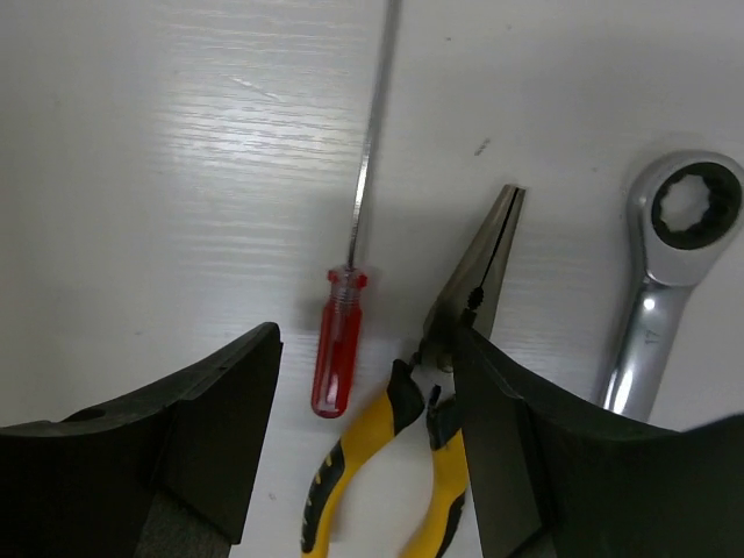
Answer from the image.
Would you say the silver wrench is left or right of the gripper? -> right
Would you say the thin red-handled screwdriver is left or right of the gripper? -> left
